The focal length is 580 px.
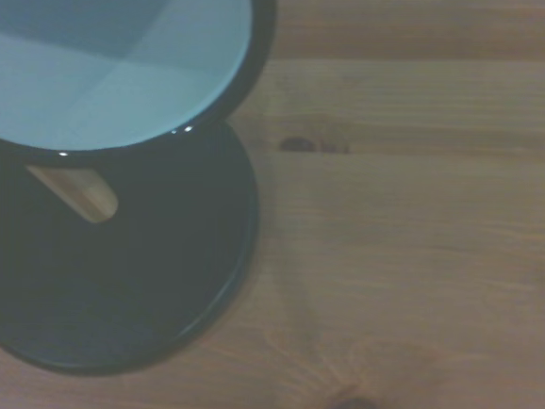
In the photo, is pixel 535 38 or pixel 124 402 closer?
pixel 124 402

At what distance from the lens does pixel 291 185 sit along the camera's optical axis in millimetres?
302

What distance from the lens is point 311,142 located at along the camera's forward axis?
1.016 ft

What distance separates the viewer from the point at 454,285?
276mm

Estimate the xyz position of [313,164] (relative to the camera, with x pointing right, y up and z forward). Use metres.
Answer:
(0.022, 0.021, 0.305)

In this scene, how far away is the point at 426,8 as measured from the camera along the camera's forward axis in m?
0.336

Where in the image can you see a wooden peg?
[78, 194]

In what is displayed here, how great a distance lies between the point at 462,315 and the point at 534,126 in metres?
0.107

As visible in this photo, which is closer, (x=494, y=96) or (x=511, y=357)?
(x=511, y=357)

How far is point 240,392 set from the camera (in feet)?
0.870

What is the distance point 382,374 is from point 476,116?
14.3 cm

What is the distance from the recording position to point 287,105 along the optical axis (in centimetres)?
32.0

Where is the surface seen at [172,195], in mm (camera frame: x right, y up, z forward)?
(-50, 4, 288)

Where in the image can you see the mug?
[103,57]

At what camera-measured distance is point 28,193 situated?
295 mm

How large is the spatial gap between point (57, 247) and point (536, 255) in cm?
23.0

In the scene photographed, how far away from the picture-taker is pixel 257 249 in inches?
11.38
